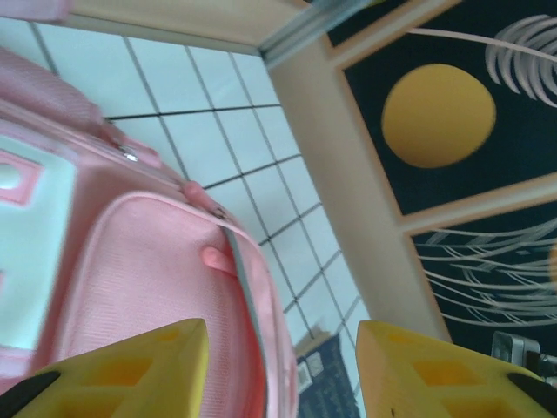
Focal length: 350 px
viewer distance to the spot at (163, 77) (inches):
16.8
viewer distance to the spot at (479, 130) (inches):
22.7
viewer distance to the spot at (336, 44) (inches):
25.4
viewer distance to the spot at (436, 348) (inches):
2.9
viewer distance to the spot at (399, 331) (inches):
3.3
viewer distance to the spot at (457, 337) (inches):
27.3
